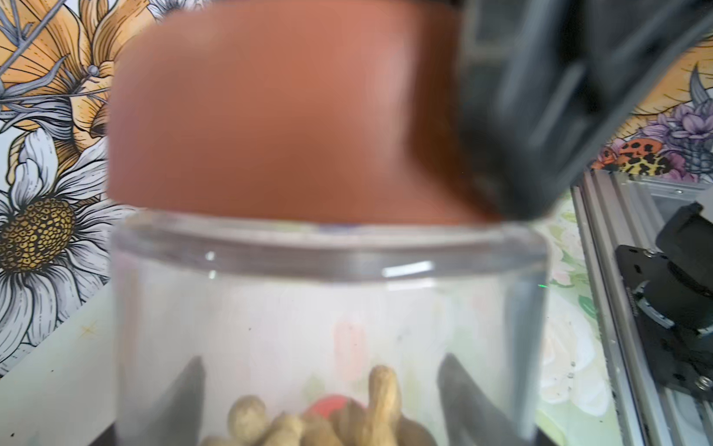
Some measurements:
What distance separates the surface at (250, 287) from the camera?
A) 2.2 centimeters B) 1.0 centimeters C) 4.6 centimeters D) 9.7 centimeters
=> D)
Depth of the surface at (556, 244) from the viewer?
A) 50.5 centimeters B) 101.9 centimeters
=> A)
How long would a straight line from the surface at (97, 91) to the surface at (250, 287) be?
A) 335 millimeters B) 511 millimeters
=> B)
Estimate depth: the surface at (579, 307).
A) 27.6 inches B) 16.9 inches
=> B)
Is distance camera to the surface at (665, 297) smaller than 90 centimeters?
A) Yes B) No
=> A)
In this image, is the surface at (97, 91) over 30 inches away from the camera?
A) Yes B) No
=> B)
